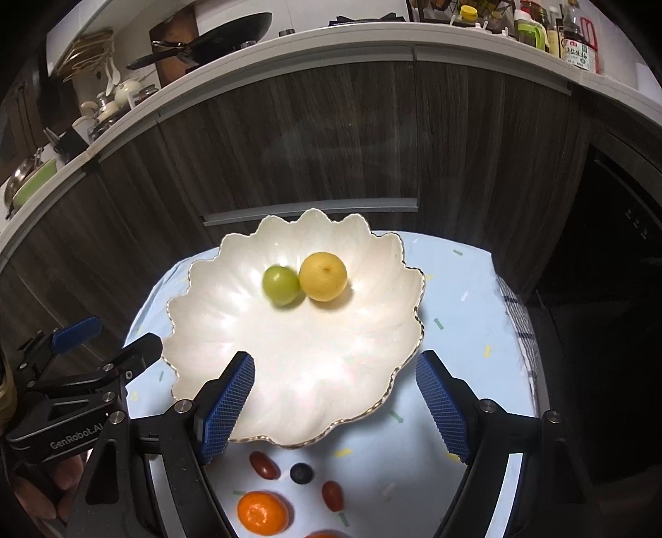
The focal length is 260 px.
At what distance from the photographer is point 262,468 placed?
0.600 feet

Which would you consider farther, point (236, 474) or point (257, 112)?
point (257, 112)

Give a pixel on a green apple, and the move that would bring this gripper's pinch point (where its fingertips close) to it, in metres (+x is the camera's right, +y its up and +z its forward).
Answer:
[281,286], offset (-0.062, 0.035, 0.165)

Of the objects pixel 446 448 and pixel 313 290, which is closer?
pixel 446 448

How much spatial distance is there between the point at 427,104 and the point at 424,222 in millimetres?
285

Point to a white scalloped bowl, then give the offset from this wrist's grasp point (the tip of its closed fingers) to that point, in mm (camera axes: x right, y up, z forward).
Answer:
(290, 373), offset (-48, -56, 127)

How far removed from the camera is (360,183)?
1.737 feet

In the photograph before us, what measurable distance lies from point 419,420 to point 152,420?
21.6cm

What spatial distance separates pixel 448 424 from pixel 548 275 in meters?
0.728

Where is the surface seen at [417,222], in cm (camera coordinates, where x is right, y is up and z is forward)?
(19.9, 15.1, 58.1)

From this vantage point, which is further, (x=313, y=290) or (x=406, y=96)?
(x=406, y=96)

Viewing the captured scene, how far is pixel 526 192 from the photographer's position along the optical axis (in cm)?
44.5

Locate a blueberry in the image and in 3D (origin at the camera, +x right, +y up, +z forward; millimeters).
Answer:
(301,473), at (-29, -167, 181)

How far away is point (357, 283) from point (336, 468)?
209 mm

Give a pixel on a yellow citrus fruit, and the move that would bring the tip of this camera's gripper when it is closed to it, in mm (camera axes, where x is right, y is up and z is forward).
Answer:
(323, 276), offset (-13, 45, 142)

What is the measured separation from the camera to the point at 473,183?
0.473 meters

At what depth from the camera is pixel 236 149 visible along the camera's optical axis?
48.9 cm

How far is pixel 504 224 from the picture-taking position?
52.8 cm

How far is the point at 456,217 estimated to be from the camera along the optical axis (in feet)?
1.798

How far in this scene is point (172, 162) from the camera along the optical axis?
1.683 feet

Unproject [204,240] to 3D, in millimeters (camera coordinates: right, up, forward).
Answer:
(-408, 141, 722)
